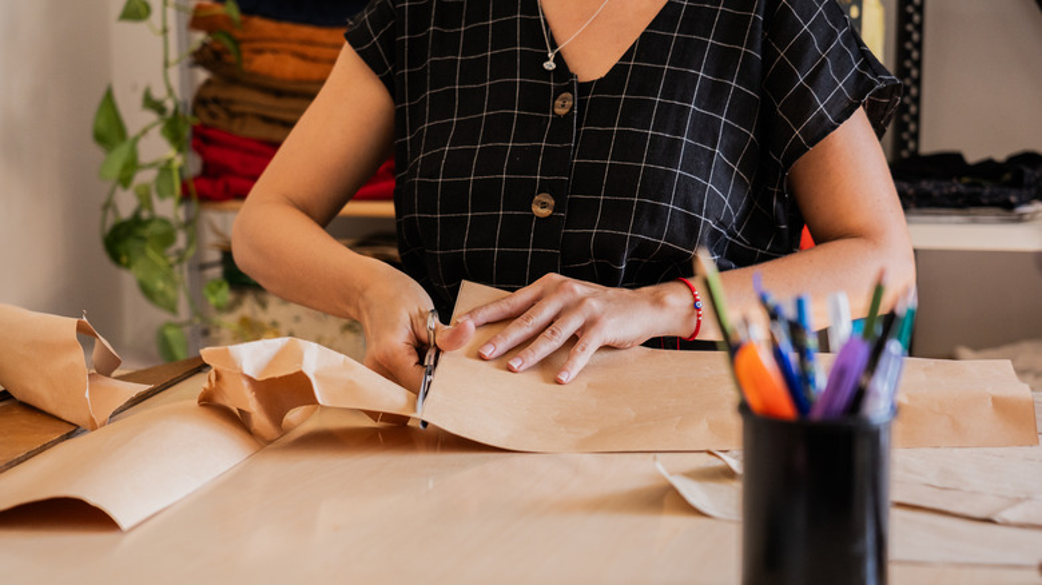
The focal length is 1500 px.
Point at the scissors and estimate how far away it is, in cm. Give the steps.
Location: (428, 365)
Edges: (420, 426), (436, 309)
Size in pixels = √((436 - 420)² + (426 - 309)²) = 118 px
Physical size ≈ 10.8 cm
Depth = focal length · physical size / size in pixels = 1500 · 10.8 / 118 = 137.3 cm
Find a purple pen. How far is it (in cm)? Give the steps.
Location: (842, 379)
Edges: (822, 418), (863, 338)
Size in pixels = √((863 - 822)² + (418 - 338)²) = 90 px
Physical size ≈ 5.0 cm
Depth = focal length · physical size / size in pixels = 1500 · 5.0 / 90 = 83.3 cm
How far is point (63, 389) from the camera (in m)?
1.362
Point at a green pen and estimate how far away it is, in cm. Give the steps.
Location: (715, 291)
Edges: (700, 247), (731, 343)
Size in pixels = √((731 - 700)² + (343 - 247)²) = 101 px
Physical size ≈ 5.5 cm
Depth = focal length · physical size / size in pixels = 1500 · 5.5 / 101 = 81.7 cm
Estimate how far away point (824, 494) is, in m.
0.844
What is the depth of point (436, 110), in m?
1.888
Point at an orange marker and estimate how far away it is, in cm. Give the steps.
Location: (762, 383)
Edges: (740, 347), (786, 418)
Size in pixels = √((786 - 740)² + (418 - 347)²) = 85 px
Physical size ≈ 4.7 cm
Depth = focal length · physical size / size in pixels = 1500 · 4.7 / 85 = 82.9 cm
